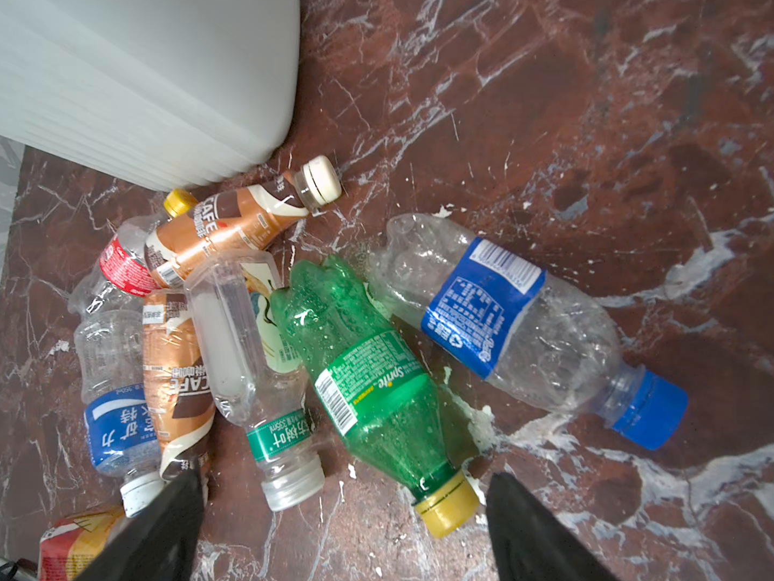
After a horizontal flip of the image, would the green bottle near (372, 384) sit on the left side of the blue-capped bottle near (516, 323)? Answer: No
If a spotlight sweeping sideways lit the white cap near (138, 492) first and then the yellow cap near (448, 508), which way was it moving, left or right? Answer: Right
Cutting a taut straight cable from the camera to each object, which object, the white cap near (138, 492) or the green bottle near (372, 384), gets the shorter cable? Answer: The green bottle
Viewed from the camera, which direction does the white cap near (138, 492) move if it trades places with the green bottle near (372, 384): left or right? Answer: Right
